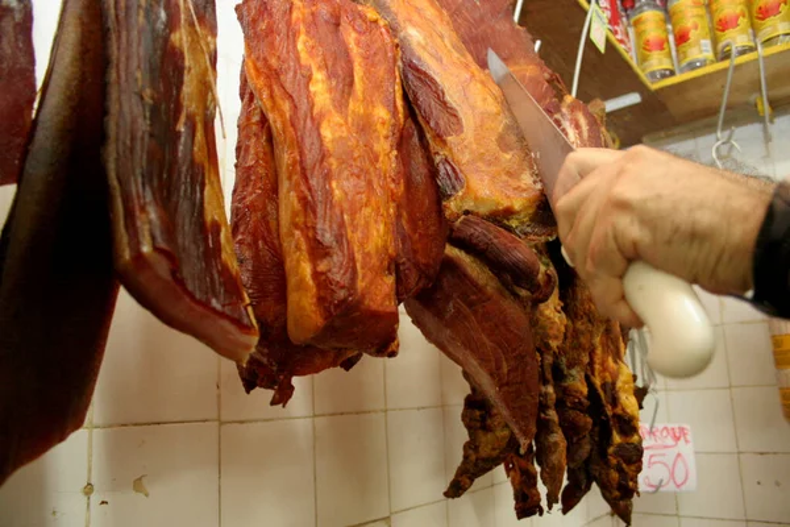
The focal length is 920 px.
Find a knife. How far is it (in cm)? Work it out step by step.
Location: (641, 279)
Endpoints: (489, 50), (702, 369)
Apparent size = √((702 − 489)² + (369 − 50)²) = 384 px
Physical size ≈ 25.4 cm
Depth = focal length × physical size ÷ apparent size = 920 × 25.4 ÷ 384 = 60.9 cm
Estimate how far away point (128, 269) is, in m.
0.545
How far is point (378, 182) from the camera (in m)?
0.700
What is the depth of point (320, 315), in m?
0.665
